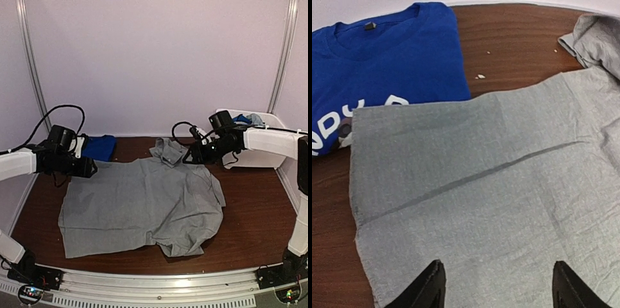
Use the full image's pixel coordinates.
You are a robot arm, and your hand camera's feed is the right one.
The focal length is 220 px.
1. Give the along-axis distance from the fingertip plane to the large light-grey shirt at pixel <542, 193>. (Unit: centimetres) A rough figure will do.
14
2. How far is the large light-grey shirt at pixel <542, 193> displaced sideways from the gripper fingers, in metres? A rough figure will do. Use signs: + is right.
0.05
